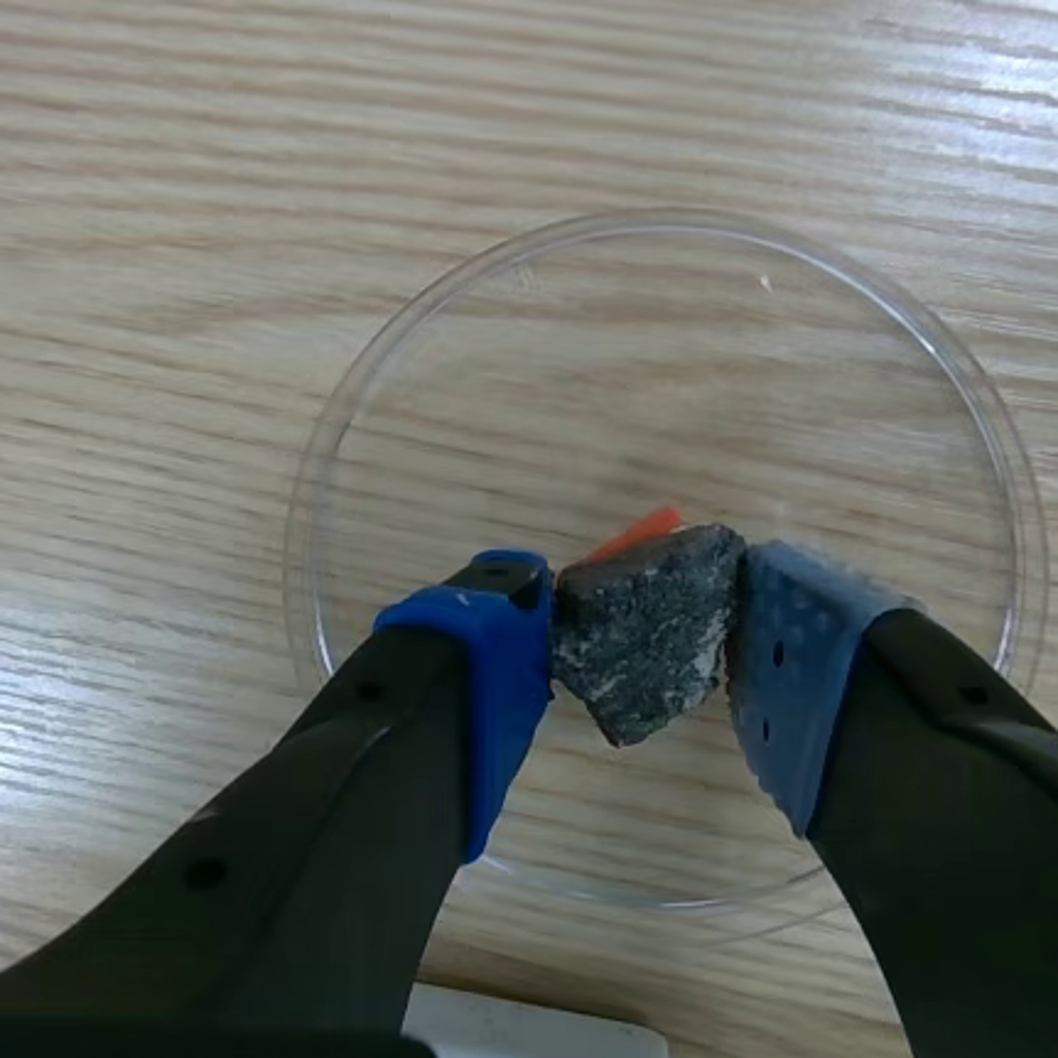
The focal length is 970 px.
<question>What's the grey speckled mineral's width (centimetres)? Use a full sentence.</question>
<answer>The true width of the grey speckled mineral is 2.3 centimeters.</answer>
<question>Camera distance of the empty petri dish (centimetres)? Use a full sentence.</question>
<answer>The estimated depth of the empty petri dish from the camera is 12.0 centimeters.</answer>
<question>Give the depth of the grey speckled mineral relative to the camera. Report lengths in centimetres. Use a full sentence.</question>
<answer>The grey speckled mineral appears at a camera distance of 13.1 centimeters.</answer>
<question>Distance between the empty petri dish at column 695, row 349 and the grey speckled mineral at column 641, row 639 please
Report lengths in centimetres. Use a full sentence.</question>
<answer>A string stretched from the empty petri dish to the grey speckled mineral would measure 3.9 centimeters.</answer>
